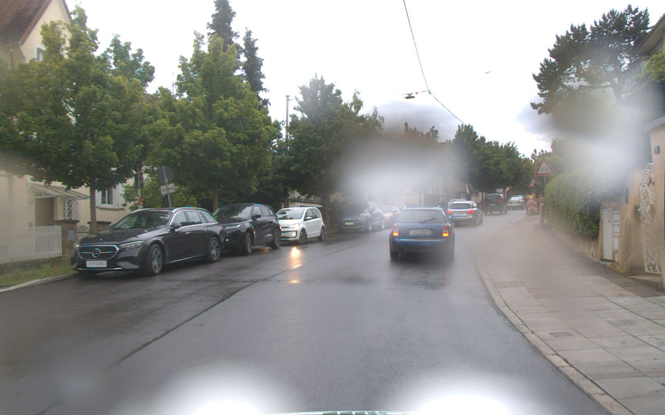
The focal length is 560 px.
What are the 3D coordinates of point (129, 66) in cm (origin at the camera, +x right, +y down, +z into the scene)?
(-644, -406, 1724)

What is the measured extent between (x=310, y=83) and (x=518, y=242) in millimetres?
18549

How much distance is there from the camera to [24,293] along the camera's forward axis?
1042cm

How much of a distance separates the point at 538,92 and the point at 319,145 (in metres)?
23.8

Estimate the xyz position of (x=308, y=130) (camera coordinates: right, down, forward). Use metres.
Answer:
(-1.67, -3.97, 31.72)

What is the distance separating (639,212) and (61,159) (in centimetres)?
1407

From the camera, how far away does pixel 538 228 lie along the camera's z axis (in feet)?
80.3

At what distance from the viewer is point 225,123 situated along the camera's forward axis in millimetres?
21378

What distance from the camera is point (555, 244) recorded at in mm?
16451

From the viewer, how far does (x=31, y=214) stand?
1995 cm

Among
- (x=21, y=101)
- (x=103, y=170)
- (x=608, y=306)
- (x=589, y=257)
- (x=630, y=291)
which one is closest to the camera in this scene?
(x=608, y=306)

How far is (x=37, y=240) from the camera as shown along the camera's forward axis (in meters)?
17.9

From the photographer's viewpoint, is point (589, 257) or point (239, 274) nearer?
point (239, 274)

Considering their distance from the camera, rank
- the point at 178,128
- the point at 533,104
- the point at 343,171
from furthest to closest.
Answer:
the point at 533,104, the point at 343,171, the point at 178,128

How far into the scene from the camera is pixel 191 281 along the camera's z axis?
11.2 metres

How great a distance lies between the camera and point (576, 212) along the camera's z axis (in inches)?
520

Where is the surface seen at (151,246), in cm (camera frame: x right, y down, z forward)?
(-414, 91, 1241)

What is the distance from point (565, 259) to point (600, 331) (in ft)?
21.5

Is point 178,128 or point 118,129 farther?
point 178,128

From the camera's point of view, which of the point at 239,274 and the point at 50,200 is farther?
the point at 50,200

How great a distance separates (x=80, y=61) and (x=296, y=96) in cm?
2033

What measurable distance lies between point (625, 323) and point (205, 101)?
1744 centimetres

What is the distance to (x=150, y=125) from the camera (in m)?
15.4
